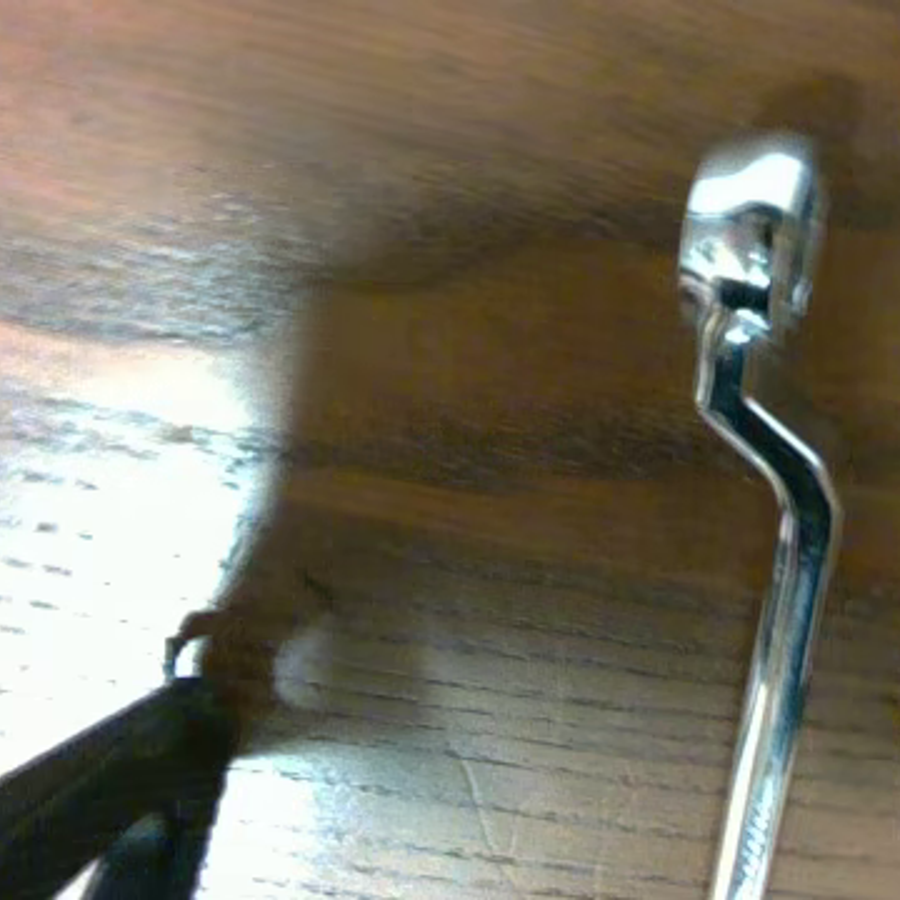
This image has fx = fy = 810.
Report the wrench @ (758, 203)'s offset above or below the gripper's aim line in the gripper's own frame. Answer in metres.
0.060 metres up

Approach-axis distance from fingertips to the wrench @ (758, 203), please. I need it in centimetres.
0.8 centimetres

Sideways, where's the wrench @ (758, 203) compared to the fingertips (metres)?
0.019 metres right

